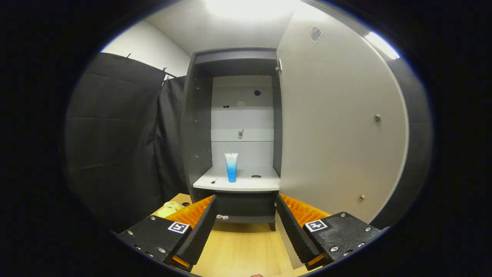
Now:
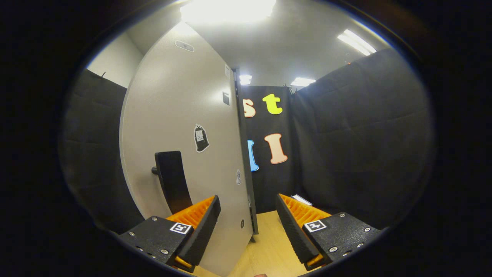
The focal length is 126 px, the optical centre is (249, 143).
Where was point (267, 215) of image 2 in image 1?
hidden
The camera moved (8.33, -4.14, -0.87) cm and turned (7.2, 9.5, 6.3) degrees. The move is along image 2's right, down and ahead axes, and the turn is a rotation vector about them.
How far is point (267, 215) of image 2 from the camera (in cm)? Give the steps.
Match in image 1: hidden, so can't triangulate
Depth ≈ 77.7 cm
